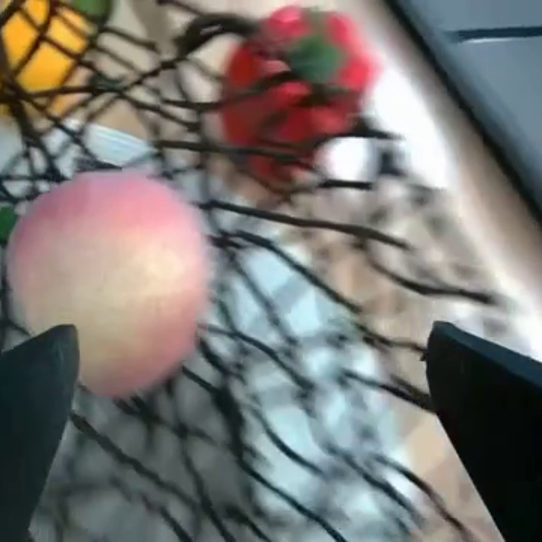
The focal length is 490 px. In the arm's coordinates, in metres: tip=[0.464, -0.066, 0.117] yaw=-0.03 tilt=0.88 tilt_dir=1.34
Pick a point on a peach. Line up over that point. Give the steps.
Peach: pixel (109, 261)
Where the gripper would land: (170, 446)
Gap right in the image ~ -0.035 m
Gap up in the image ~ 0.038 m
Image right, in the arm's axes = (cos(yaw), sin(yaw)) = (cos(-0.03), sin(-0.03)) = (1.000, -0.030)
Image up, in the arm's axes = (-sin(yaw), cos(yaw)) = (0.030, 1.000)
Move = gap right * image right + gap up * image up = -0.035 * (1.000, -0.030) + 0.038 * (0.030, 1.000) = (-0.034, 0.039) m
Goal = tip + move = (0.464, -0.066) + (-0.034, 0.039) = (0.430, -0.027) m
Length of the move = sqrt((-0.034)**2 + 0.039**2) = 0.052 m
Already lined up (within 0.02 m)? 0.052 >= 0.02, so no
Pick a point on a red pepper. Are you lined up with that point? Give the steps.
Red pepper: pixel (306, 42)
Where the gripper would land: (170, 446)
Gap right in the image ~ 0.045 m
Gap up in the image ~ 0.176 m
Image right, in the arm's axes = (cos(yaw), sin(yaw)) = (cos(-0.03), sin(-0.03)) = (1.000, -0.030)
Image up, in the arm's axes = (-sin(yaw), cos(yaw)) = (0.030, 1.000)
Move = gap right * image right + gap up * image up = 0.045 * (1.000, -0.030) + 0.176 * (0.030, 1.000) = (0.050, 0.175) m
Goal = tip + move = (0.464, -0.066) + (0.050, 0.175) = (0.514, 0.109) m
Length of the move = sqrt(0.050**2 + 0.175**2) = 0.182 m
Lined up (within 0.02 m)? 0.182 >= 0.02, so no
